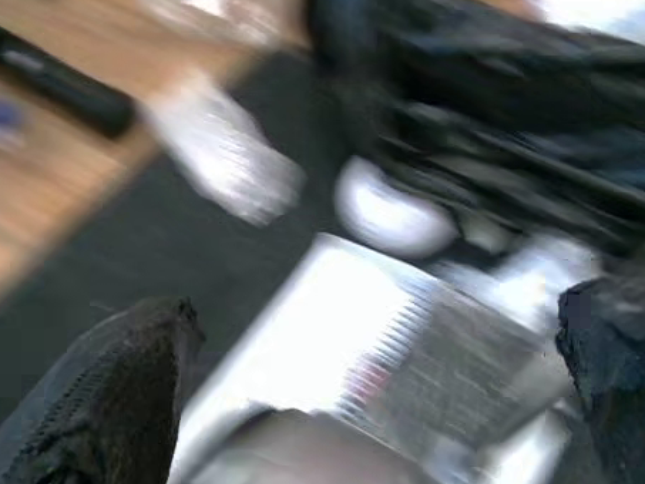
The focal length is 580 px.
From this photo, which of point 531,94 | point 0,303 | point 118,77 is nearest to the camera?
point 531,94

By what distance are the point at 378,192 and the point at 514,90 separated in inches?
5.61

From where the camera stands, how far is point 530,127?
45.1 centimetres

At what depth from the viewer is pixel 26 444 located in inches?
2.45

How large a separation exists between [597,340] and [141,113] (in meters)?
0.64

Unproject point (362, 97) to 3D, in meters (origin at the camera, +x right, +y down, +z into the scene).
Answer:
(0.031, -0.113, 0.453)

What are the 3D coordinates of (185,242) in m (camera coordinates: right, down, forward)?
(-0.133, 0.001, 0.561)

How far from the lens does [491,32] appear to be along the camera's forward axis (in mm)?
417

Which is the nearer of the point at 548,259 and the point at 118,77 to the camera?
the point at 548,259

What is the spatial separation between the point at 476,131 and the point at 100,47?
0.54 meters

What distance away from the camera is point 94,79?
0.66m

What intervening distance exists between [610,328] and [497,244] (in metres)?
0.45

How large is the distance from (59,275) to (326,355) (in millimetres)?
276

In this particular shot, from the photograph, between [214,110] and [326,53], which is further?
[214,110]

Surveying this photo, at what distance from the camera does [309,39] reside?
0.48m

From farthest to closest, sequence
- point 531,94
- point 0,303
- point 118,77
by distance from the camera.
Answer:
point 118,77
point 0,303
point 531,94

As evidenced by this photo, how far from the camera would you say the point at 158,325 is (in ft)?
0.28

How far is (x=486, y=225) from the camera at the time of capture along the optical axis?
51.8 centimetres

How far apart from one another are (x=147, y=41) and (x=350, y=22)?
1.396ft

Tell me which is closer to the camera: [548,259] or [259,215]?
[548,259]

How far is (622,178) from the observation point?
436mm

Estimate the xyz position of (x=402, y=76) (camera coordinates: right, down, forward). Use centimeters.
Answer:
(6.2, -13.0, 45.2)

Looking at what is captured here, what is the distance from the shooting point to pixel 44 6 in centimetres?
81.7
